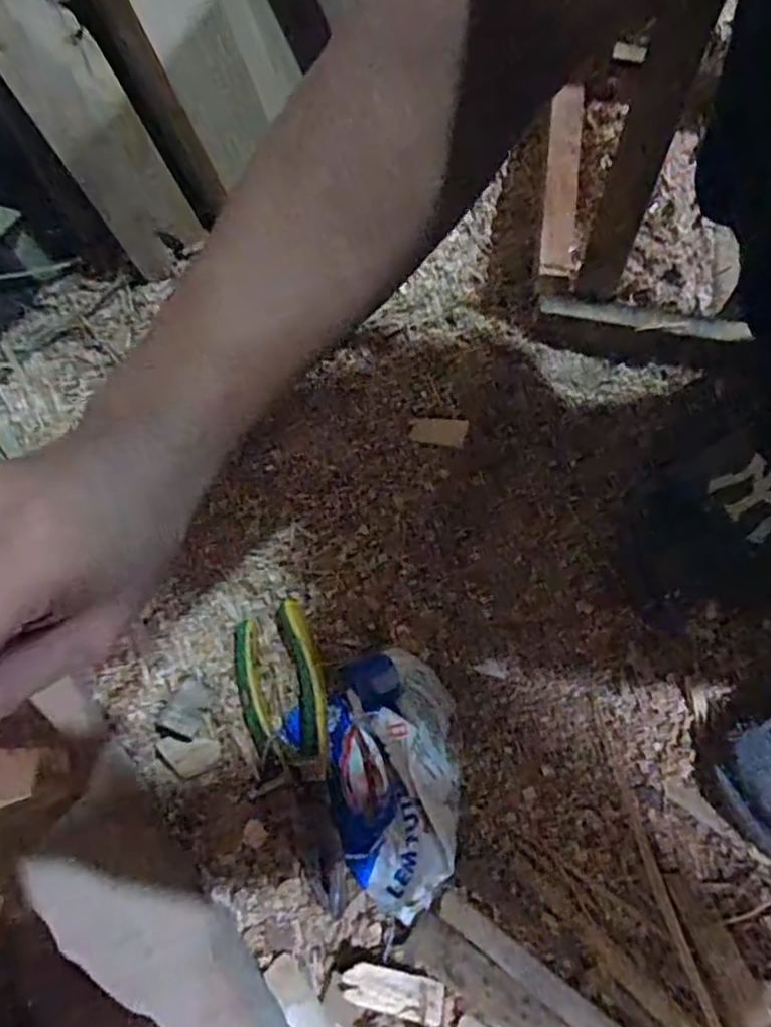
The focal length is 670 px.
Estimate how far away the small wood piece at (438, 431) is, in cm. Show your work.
Endpoints: (409, 430), (467, 434)
True span ≈ 4.0 cm
Span in the image = sqrt((467 - 409)^2 + (434 - 430)^2) = 58 px
Distance = focal length * true span / span in the image = 670 * 4.0 / 58 = 46.2 cm
